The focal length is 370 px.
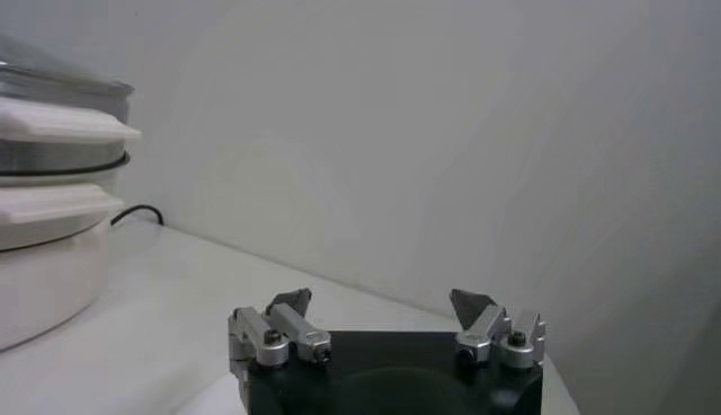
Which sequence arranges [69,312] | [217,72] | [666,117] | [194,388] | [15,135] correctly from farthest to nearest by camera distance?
[217,72], [666,117], [69,312], [194,388], [15,135]

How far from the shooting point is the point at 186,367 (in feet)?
1.07

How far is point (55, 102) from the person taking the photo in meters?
0.26

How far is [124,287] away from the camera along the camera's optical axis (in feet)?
1.39

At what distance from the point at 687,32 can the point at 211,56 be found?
2.071ft

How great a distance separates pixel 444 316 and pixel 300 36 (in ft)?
1.51

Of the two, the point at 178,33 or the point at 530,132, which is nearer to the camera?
the point at 530,132

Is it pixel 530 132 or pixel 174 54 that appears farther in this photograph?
pixel 174 54

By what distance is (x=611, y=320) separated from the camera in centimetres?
50.3

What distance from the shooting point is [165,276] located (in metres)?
0.47

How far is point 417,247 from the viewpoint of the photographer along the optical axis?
0.54m

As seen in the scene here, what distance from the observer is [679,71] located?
1.436 ft

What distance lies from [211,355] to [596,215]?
0.49 metres

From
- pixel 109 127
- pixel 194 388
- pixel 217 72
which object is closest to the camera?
pixel 109 127

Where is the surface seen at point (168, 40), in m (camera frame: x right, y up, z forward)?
(-0.310, 0.266, 0.577)

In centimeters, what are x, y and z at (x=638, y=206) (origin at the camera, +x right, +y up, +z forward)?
(35.3, 0.3, 47.1)

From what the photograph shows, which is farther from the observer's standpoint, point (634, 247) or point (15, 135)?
point (634, 247)

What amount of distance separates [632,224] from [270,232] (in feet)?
1.68

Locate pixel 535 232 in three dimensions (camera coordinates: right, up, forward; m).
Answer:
(0.234, -0.032, 0.503)

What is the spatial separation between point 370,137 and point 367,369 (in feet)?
1.39

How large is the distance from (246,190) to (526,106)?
1.397 feet

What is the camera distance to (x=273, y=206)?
0.58 meters

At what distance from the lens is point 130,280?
44.0 cm
